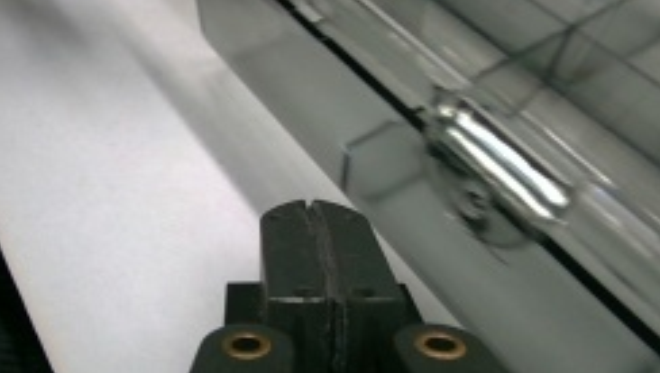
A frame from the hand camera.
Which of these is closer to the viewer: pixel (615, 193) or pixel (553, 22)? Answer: Pixel (615, 193)
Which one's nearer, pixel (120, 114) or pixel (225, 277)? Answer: Pixel (225, 277)
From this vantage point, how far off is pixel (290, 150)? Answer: Approx. 14.6 cm
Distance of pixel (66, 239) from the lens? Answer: Approx. 12.5 cm
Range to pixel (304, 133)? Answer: Approx. 13.9 cm
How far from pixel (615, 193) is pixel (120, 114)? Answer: Approx. 12.1 cm
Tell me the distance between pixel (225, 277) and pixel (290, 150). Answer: Approx. 3.9 cm
